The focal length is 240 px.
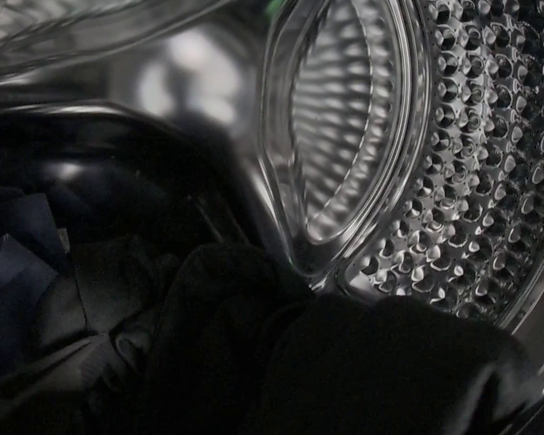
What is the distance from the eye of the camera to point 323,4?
0.159 m

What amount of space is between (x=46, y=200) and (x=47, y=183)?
0.059 feet

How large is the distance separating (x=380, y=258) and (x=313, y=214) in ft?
0.285

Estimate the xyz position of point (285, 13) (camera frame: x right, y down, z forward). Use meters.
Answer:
(0.018, -0.147, 0.145)

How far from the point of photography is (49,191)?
0.469ft

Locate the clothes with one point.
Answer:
(288, 380)

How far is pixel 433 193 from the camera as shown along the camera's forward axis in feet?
0.760

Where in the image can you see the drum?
(489, 92)

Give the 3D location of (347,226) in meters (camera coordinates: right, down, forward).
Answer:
(0.082, 0.009, 0.265)

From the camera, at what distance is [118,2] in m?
0.095

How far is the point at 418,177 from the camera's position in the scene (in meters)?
0.243

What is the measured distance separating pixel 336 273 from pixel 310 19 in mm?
250

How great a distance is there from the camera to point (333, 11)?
0.551 feet

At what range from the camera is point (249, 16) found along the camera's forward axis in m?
0.133

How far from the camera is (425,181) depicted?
239 mm

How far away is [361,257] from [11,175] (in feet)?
1.138
